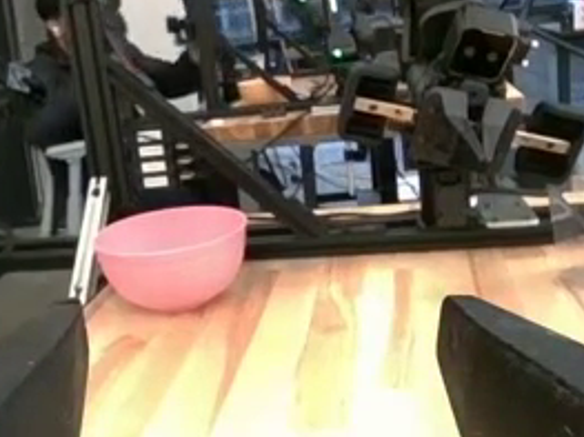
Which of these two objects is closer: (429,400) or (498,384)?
(498,384)

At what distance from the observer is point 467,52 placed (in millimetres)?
570

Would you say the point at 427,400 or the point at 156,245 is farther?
the point at 156,245

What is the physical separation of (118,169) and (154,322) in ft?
0.681

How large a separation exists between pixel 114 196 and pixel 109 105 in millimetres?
101

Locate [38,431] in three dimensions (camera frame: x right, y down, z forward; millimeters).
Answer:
(-29, 24, 79)

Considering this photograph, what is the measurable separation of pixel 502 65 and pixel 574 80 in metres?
4.427

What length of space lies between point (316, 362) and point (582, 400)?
1.559 feet

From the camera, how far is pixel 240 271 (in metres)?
0.757

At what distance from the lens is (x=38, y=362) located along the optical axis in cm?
8.0

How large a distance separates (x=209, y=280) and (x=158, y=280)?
0.047 metres

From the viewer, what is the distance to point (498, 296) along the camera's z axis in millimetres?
637

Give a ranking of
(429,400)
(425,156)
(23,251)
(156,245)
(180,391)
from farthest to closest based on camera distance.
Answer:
(23,251)
(156,245)
(425,156)
(180,391)
(429,400)

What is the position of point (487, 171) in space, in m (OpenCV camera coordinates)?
(0.134, -0.033, 0.520)

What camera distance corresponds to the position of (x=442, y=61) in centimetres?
58.7

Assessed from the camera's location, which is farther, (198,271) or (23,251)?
(23,251)

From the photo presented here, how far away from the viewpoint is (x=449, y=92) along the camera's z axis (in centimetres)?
54.4

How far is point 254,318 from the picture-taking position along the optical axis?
63.7 centimetres

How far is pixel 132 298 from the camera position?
0.656 metres

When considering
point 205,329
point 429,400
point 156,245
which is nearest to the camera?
point 429,400

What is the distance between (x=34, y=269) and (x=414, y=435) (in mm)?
544

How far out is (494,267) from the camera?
0.702 metres

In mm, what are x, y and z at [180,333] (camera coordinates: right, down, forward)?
(-97, 99, 619)
